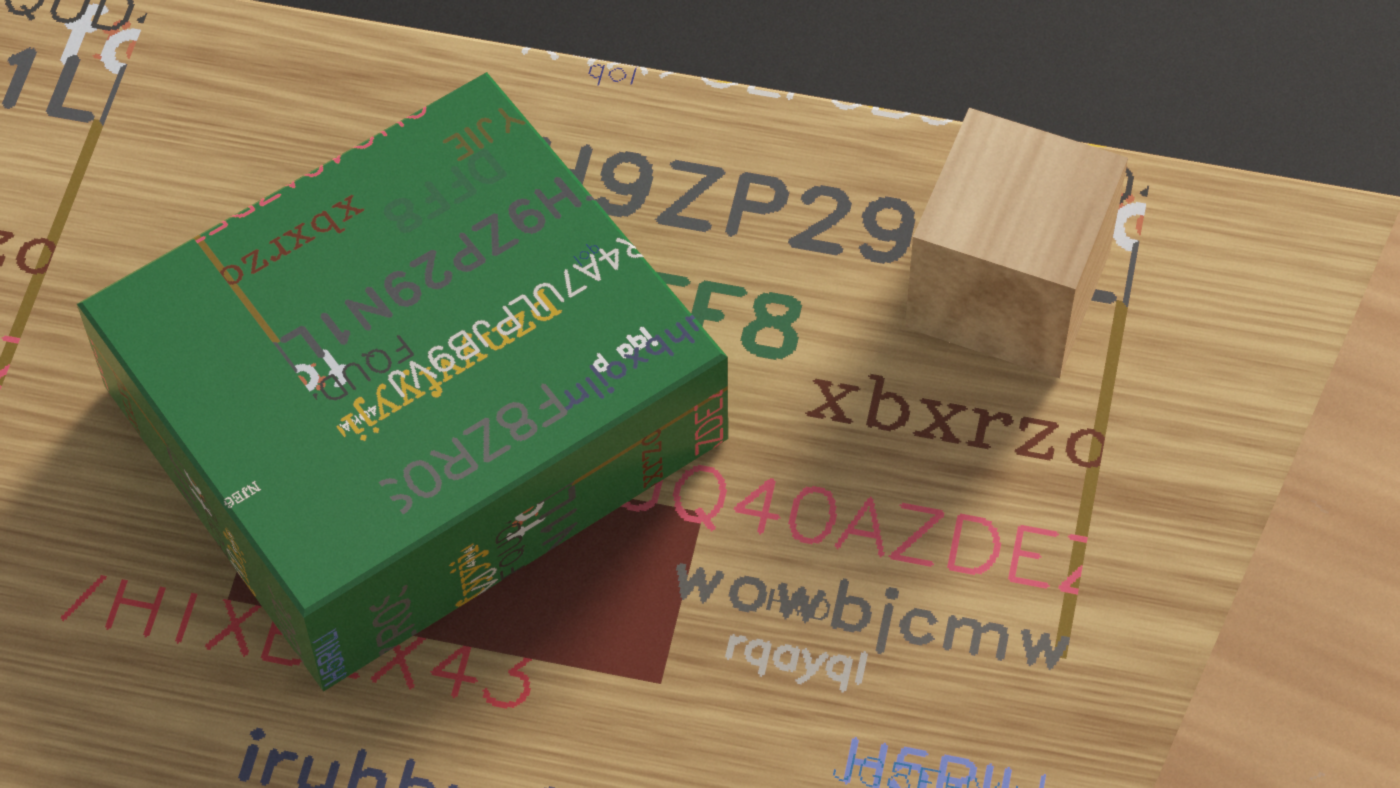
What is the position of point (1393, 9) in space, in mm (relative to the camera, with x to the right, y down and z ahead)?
(375, -208, 1661)

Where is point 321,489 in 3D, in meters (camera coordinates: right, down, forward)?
(-0.060, 0.015, 0.490)

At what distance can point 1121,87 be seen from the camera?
5.367 ft

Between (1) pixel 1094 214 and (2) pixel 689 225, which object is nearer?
(1) pixel 1094 214

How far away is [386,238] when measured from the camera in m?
0.51

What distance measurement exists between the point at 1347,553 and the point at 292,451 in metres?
0.18

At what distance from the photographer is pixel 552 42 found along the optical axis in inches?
65.15

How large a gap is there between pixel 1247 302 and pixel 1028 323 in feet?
0.15

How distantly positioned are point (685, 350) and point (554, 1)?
1.19 m

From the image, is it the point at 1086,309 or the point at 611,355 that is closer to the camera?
the point at 611,355

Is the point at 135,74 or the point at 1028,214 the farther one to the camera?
the point at 135,74

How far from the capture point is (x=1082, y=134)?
1.62 m

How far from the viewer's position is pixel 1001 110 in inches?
64.13

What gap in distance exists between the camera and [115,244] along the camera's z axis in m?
0.55

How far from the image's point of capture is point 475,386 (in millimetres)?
499

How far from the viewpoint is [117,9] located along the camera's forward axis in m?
0.57

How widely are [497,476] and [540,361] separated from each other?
22 millimetres

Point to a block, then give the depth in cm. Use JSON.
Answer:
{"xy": [1014, 242], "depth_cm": 51.2}
